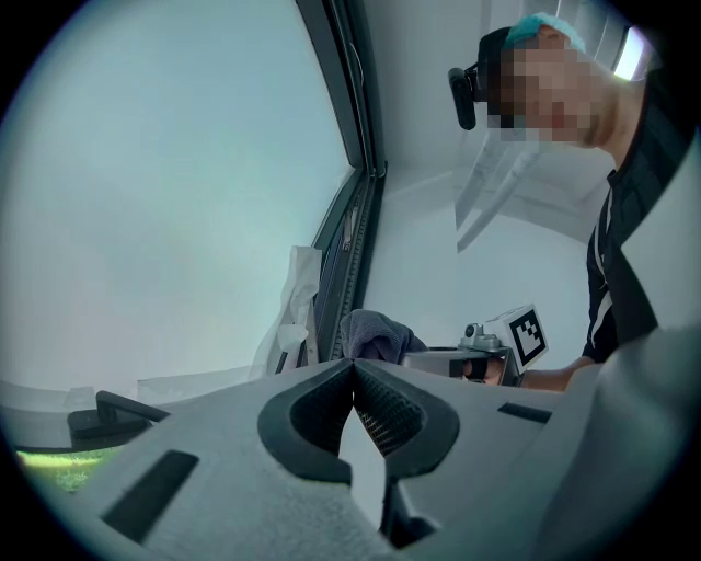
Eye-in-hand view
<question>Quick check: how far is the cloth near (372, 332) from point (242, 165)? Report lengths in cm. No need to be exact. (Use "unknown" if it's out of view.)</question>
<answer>about 31 cm</answer>
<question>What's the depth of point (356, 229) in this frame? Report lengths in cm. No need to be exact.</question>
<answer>about 47 cm</answer>
